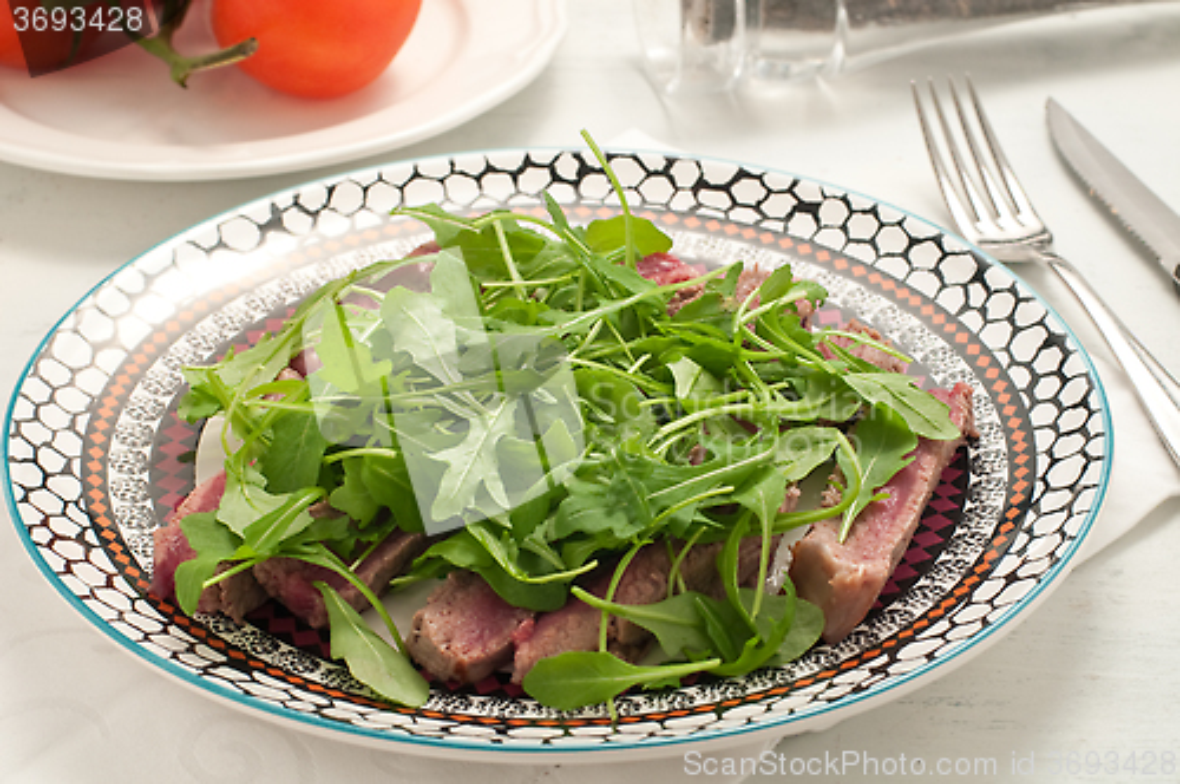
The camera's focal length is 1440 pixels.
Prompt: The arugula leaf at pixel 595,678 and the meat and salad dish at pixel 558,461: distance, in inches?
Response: 1.9 inches

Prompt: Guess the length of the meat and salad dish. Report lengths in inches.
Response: 7.0 inches

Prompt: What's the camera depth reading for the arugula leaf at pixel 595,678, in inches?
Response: 11.6 inches

